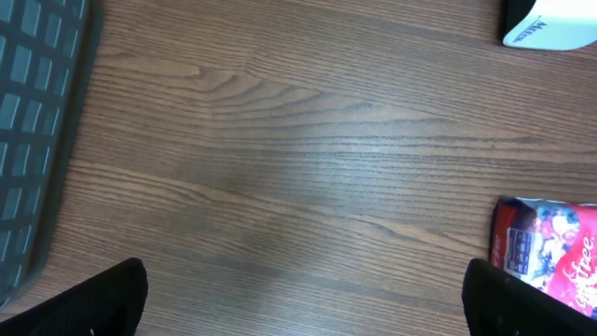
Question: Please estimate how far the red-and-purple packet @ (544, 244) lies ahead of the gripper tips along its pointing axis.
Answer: Looks like 13.8 centimetres.

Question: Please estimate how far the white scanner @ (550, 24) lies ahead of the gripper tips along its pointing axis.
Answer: Looks like 24.3 centimetres.

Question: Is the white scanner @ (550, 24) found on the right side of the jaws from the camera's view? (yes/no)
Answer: yes

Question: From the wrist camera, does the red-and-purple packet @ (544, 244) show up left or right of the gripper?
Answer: right

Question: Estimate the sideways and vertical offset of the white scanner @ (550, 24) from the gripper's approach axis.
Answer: To center the white scanner @ (550, 24) on the tool axis, the gripper moves 23.6 centimetres right and 7.0 centimetres up.

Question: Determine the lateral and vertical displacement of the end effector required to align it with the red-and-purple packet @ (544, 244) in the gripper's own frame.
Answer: The gripper should go 21.6 centimetres right and 10.3 centimetres down.

